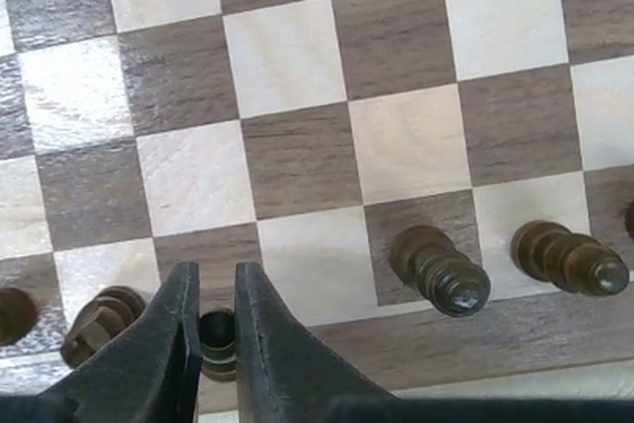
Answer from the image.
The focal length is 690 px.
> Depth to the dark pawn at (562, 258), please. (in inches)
6.4 inches
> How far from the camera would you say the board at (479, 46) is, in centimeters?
18.7 centimeters
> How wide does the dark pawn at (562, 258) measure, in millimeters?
14 millimeters
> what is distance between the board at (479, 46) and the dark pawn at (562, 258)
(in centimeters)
6.3 centimeters
